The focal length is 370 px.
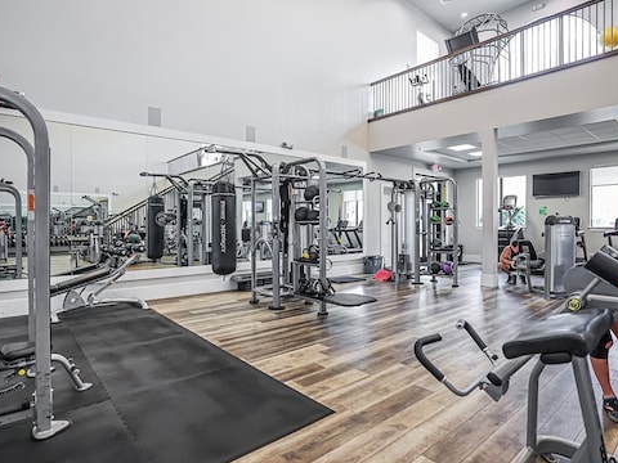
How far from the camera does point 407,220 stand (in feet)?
25.5

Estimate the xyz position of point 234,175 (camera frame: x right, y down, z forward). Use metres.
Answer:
(-1.48, -1.11, 7.45)

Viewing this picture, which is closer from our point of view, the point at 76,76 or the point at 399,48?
the point at 76,76

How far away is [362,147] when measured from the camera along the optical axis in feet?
29.7

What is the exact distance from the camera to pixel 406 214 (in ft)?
25.6

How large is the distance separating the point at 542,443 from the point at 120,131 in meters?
5.96

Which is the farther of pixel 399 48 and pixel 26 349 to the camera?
pixel 399 48

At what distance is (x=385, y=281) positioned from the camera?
299 inches

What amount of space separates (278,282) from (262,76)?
4.32m

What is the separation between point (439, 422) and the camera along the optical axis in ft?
6.96

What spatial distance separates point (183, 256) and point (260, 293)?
1767 mm

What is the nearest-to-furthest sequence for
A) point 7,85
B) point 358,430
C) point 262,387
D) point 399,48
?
point 358,430, point 262,387, point 7,85, point 399,48

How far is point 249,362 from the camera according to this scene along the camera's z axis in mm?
3050

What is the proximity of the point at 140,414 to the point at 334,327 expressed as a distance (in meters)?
2.34

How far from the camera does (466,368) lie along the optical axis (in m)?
2.95

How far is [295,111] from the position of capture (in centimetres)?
774

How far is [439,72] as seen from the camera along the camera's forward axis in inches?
397

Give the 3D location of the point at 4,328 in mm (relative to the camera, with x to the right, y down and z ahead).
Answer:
(-3329, 1063, 3978)

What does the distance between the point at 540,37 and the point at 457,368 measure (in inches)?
379

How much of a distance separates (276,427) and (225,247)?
138 inches

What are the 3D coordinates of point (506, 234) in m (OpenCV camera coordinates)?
(5.25, 0.09, 10.01)

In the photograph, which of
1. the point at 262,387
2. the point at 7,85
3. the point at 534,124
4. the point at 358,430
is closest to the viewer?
the point at 358,430

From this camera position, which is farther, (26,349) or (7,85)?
(7,85)
